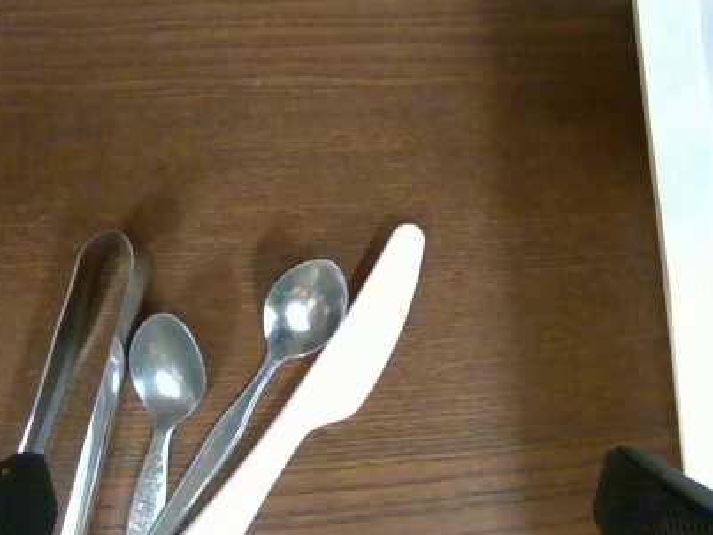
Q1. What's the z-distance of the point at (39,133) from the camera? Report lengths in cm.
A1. 22 centimeters

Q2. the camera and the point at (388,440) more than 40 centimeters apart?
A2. No

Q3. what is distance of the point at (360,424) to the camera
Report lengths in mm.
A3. 208 millimeters

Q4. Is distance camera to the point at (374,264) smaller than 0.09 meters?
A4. No

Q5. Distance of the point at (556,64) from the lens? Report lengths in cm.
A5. 22 centimeters

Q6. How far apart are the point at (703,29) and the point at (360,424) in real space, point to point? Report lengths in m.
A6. 0.20 meters

